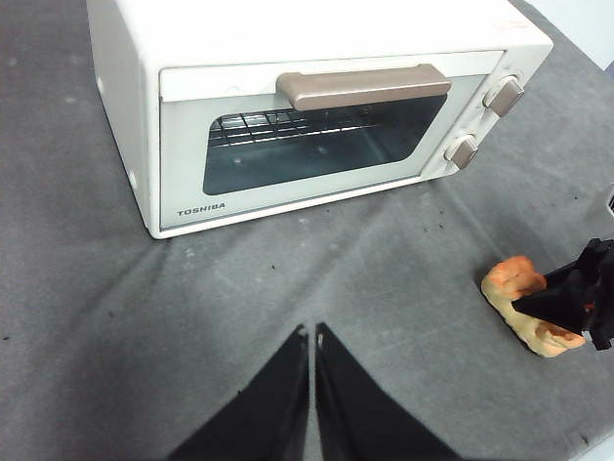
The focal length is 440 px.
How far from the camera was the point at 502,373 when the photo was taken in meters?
0.42

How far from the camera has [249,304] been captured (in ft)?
1.31

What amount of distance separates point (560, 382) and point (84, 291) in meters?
0.45

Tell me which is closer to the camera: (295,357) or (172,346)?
(295,357)

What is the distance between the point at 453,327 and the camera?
441 millimetres

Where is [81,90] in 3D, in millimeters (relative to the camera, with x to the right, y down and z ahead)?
(-250, -155, 498)

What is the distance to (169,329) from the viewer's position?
36.7 cm

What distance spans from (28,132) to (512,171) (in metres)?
0.59

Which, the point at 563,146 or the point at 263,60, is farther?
the point at 563,146

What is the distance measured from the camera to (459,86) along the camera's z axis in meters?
0.40

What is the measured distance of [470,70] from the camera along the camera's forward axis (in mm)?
380

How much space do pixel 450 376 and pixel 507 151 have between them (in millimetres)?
382

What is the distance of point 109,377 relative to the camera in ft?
1.09

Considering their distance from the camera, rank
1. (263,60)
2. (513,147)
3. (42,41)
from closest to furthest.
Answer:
(263,60) < (42,41) < (513,147)

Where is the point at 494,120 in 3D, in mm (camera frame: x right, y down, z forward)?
(200, -117, 472)

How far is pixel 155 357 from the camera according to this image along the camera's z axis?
0.35 metres

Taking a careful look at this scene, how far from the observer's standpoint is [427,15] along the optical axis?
357 millimetres

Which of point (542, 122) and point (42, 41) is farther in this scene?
point (542, 122)

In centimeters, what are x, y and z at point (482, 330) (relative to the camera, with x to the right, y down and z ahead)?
(17.8, 10.1, 44.8)

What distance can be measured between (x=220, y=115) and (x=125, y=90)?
0.07 meters

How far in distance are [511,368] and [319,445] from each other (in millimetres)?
211

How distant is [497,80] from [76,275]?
411 mm

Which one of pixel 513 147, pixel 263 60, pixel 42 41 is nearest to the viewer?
pixel 263 60
